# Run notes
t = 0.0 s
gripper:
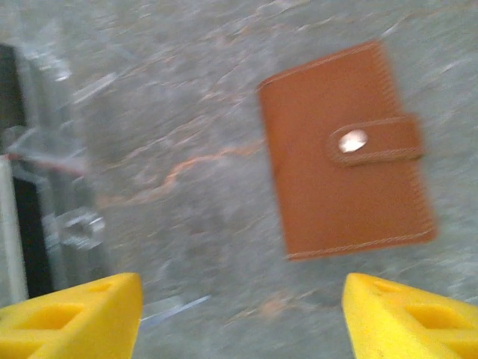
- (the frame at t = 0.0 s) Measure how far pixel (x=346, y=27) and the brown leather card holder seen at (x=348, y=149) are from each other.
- roughly 86 mm
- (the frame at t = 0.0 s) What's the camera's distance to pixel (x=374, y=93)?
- roughly 147 mm
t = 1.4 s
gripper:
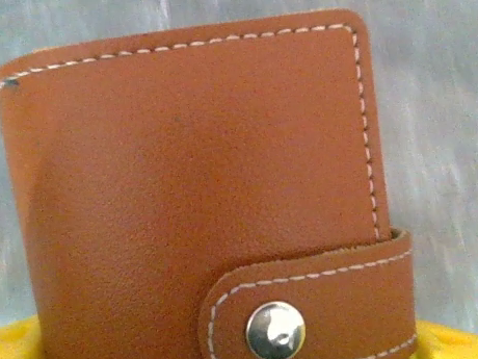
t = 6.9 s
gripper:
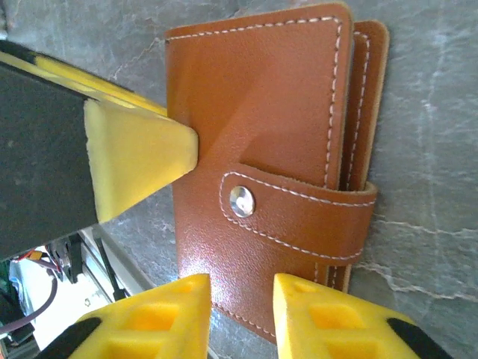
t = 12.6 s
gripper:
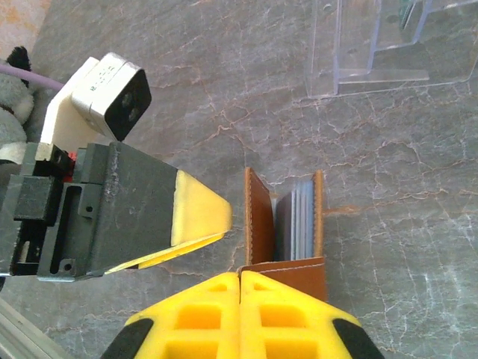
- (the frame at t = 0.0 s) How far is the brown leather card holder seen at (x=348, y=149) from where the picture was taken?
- roughly 145 mm
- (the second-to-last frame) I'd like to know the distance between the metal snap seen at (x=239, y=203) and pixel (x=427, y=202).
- roughly 52 mm
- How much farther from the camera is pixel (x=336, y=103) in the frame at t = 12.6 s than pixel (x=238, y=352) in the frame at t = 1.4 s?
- 151 mm
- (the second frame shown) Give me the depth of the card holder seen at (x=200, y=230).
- roughly 69 mm
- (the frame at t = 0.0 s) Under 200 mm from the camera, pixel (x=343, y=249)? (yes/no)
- yes
